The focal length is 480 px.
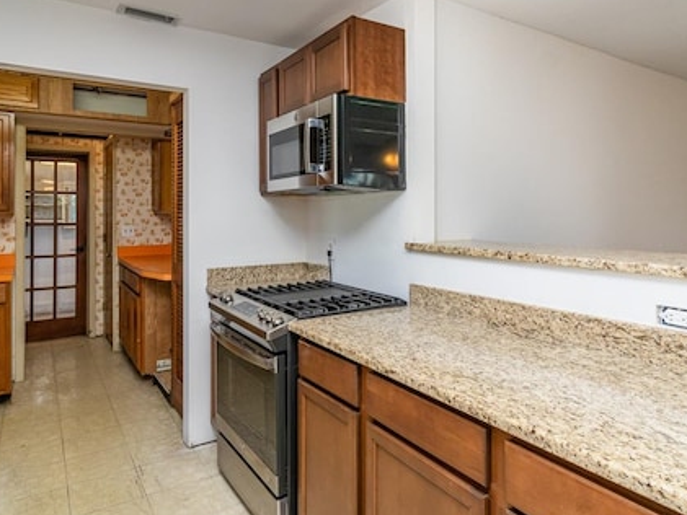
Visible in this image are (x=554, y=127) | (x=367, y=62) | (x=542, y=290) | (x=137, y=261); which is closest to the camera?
(x=542, y=290)

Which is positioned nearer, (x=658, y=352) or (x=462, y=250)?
(x=658, y=352)

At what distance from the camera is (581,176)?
3.06 m

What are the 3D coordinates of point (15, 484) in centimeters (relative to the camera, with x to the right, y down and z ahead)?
(-161, 111, 256)

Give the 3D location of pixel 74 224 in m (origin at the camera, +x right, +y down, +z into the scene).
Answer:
(-2.86, -0.38, 5.29)

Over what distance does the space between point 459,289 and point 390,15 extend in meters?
1.42

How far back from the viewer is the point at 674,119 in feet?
11.9

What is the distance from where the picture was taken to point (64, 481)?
8.46 feet

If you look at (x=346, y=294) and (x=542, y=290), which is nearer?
(x=542, y=290)

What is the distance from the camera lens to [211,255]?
9.62ft

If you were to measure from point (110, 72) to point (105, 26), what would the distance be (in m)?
0.24

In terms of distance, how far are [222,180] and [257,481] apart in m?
1.66

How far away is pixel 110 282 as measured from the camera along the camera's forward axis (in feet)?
16.4

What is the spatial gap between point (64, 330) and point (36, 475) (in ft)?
9.72

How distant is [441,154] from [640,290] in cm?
124

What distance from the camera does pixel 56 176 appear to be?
202 inches

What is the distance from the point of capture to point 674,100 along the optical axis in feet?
11.9

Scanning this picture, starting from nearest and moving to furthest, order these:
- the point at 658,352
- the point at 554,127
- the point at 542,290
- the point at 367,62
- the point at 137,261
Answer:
1. the point at 658,352
2. the point at 542,290
3. the point at 367,62
4. the point at 554,127
5. the point at 137,261

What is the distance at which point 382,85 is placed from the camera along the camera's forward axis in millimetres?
2228

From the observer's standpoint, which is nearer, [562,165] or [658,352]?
[658,352]

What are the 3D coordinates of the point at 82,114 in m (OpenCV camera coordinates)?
(-1.94, -1.08, 3.64)

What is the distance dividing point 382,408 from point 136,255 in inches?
158

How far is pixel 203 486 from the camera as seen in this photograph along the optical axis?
2.53m
